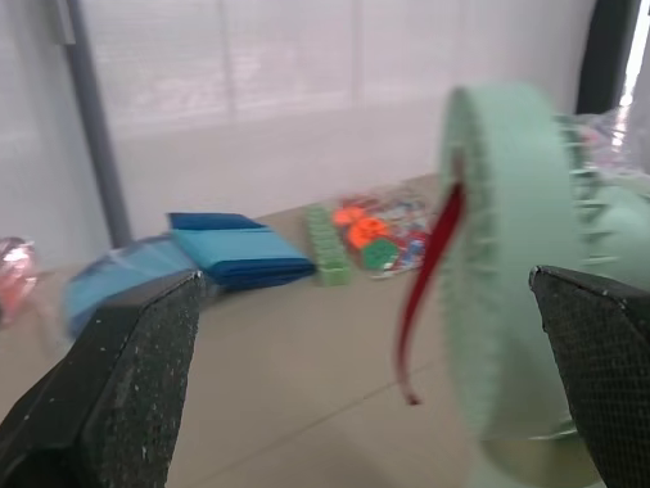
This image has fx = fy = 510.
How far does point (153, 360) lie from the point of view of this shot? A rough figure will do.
75 millimetres

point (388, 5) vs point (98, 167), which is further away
point (388, 5)

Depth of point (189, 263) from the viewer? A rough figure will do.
489 millimetres

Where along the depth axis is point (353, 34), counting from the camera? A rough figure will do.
843 millimetres

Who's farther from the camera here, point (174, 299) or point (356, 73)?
point (356, 73)

